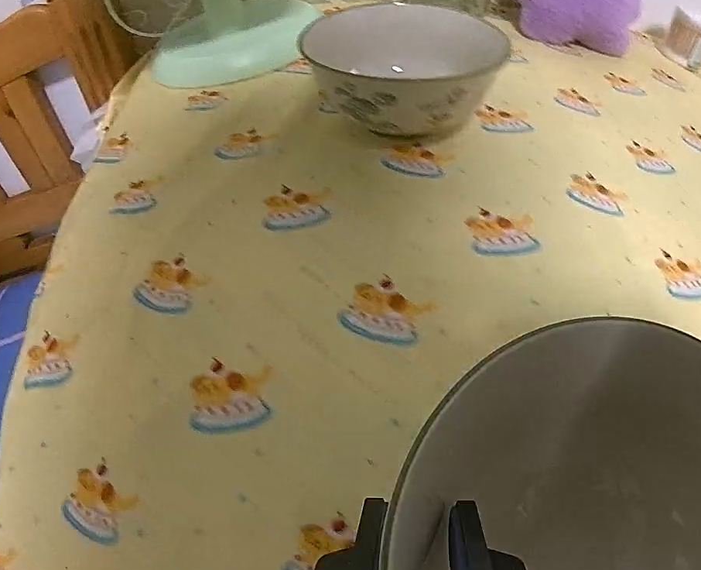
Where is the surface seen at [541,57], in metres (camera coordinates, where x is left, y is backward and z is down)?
(-0.167, -0.389, -0.224)

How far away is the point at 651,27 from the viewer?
1.532ft

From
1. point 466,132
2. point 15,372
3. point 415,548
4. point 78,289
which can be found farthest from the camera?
point 466,132

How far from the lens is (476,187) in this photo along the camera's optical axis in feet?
0.911

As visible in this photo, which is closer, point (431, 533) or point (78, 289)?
point (431, 533)

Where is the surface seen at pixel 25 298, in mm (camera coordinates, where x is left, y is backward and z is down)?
(532, -648, -11)

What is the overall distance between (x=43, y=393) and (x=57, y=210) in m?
0.569

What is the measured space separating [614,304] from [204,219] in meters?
0.235

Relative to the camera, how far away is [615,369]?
11.5 centimetres

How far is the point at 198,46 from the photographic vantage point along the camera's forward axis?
1.280 ft

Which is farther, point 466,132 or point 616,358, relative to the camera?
point 466,132

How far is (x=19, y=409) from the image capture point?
8.21 inches

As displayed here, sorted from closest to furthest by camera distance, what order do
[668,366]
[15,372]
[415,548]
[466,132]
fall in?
[415,548]
[668,366]
[15,372]
[466,132]

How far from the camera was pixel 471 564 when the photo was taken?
0.255ft

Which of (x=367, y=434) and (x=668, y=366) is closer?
(x=668, y=366)

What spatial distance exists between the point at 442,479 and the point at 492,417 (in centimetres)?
2.1

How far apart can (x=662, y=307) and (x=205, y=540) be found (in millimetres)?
258

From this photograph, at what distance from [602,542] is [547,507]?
23mm

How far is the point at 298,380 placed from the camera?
0.688 ft

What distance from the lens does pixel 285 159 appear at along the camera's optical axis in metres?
0.301

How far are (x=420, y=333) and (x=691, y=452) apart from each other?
0.133 m

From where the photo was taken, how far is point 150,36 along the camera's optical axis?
480mm

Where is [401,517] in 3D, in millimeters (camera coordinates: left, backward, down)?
(-10, -86, 46)
